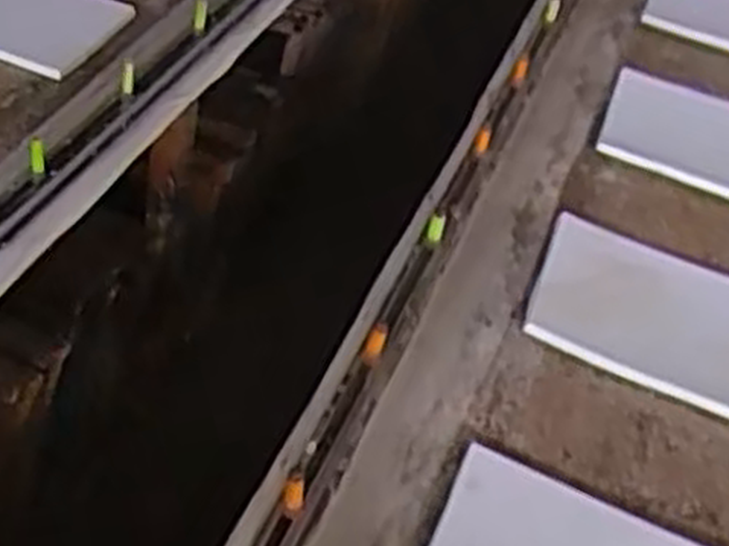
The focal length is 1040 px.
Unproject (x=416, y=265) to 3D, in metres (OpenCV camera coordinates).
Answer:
(0.047, -0.009, 1.055)

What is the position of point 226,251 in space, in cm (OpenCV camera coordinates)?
(-25.6, -3.9, 192.2)

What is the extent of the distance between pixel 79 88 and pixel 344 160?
3.471 feet

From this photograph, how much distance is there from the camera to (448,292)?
1076 mm

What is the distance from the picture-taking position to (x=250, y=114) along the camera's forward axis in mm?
2062

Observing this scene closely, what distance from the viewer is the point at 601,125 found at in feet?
4.361

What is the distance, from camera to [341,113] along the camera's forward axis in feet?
7.025

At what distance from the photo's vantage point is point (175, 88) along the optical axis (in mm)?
1181

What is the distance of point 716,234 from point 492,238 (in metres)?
0.255

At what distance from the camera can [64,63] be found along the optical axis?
1.191m

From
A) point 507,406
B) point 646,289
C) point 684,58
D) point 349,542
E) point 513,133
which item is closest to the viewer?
point 349,542

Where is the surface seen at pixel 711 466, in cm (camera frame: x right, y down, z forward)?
(28.8, 16.2, 98.8)

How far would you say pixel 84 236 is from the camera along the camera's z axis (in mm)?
1419

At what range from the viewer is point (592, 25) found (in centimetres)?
149.5

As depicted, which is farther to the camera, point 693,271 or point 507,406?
point 693,271

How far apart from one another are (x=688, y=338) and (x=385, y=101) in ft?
3.768

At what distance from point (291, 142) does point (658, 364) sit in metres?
1.230

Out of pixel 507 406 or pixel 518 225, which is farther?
pixel 518 225

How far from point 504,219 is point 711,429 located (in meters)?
0.291

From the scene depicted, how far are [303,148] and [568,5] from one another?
809mm

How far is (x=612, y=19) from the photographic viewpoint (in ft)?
5.019

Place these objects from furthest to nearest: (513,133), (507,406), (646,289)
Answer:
1. (513,133)
2. (646,289)
3. (507,406)

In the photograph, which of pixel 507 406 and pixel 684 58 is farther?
pixel 684 58
